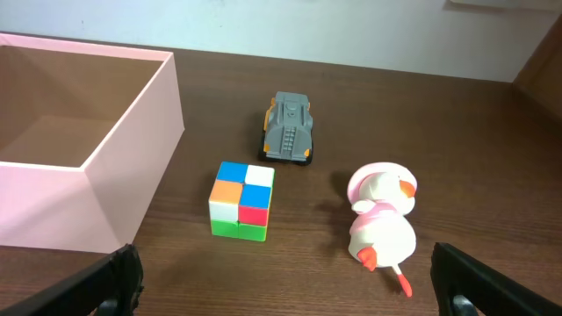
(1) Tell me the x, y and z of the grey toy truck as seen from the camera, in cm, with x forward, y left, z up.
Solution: (30.7, -1.0, 1.3)
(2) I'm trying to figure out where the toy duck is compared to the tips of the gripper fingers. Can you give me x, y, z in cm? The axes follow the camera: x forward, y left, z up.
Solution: (17.8, -10.1, 0.8)
